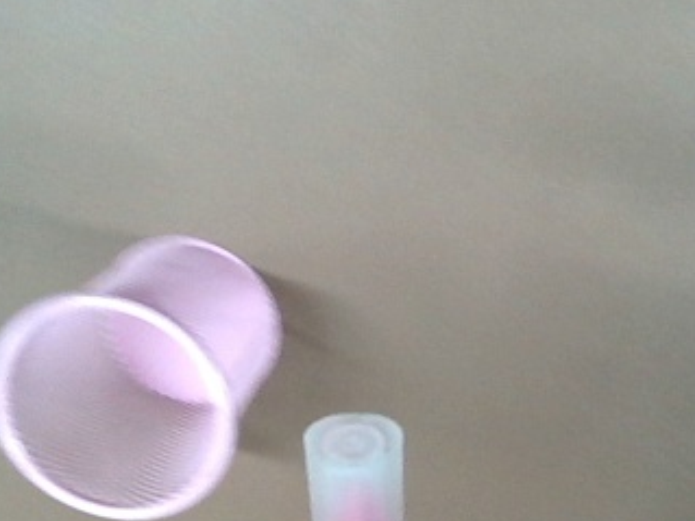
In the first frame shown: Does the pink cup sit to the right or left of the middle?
Left.

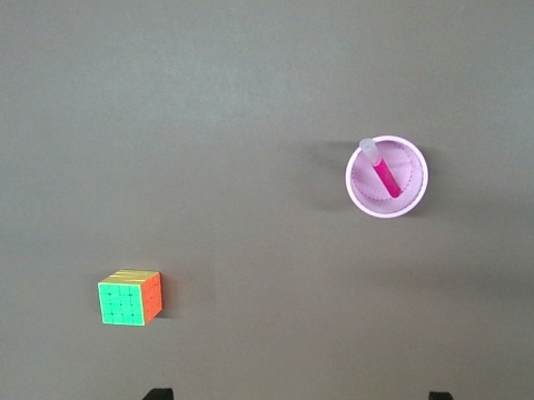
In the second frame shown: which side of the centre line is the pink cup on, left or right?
Right.

